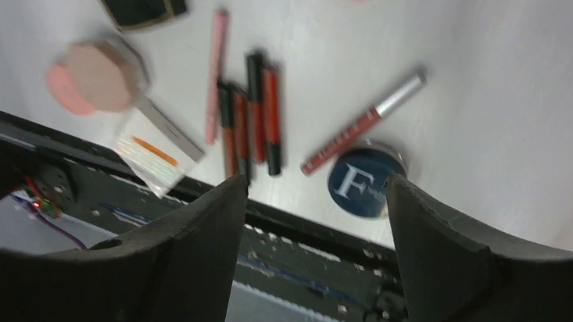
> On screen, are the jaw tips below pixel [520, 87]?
yes
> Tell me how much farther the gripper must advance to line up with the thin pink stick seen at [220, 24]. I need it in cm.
14.9 centimetres
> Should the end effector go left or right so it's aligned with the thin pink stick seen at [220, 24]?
left
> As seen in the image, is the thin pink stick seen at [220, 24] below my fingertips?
no
